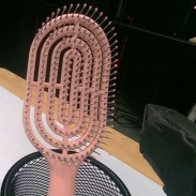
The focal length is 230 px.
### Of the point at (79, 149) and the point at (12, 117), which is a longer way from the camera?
point at (12, 117)

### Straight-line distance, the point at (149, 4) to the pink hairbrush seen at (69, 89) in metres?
1.61

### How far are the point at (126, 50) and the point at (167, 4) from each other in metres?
0.47

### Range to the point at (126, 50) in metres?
1.90

